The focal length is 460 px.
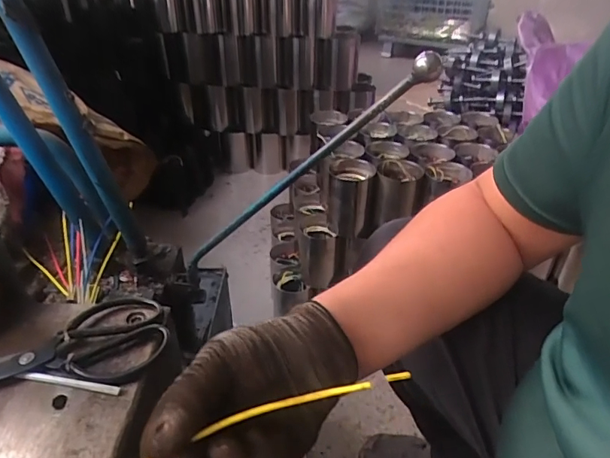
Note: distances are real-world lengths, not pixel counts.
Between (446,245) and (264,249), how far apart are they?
3.283ft

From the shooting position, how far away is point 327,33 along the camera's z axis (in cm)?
135.8

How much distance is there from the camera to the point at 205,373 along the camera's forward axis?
26.8 cm

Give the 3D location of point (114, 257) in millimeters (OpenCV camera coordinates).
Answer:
(-282, 42, 694)

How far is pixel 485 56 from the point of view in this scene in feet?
5.32

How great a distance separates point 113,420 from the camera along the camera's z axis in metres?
0.39

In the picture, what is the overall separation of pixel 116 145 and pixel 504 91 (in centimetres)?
127.2

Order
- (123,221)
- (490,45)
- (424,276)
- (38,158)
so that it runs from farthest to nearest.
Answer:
(490,45) > (123,221) > (38,158) > (424,276)

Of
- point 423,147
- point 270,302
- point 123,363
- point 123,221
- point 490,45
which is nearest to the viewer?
point 123,363

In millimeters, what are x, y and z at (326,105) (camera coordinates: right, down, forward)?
(74, -430, 1604)

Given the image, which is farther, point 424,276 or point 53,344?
point 53,344

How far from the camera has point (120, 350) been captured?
44.9 centimetres

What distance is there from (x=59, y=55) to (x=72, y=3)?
0.603ft

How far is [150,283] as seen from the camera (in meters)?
0.67

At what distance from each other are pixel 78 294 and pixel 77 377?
0.684ft

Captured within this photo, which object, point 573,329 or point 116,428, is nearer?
point 573,329

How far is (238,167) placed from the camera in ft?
6.08

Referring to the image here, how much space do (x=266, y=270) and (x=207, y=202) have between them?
0.47 meters

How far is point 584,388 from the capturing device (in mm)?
298

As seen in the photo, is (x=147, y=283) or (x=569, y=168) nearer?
(x=569, y=168)

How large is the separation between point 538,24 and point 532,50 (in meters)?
0.26

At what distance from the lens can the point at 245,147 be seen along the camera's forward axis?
1.77 meters

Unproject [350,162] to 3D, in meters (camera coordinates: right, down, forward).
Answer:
(0.092, -0.136, 0.933)
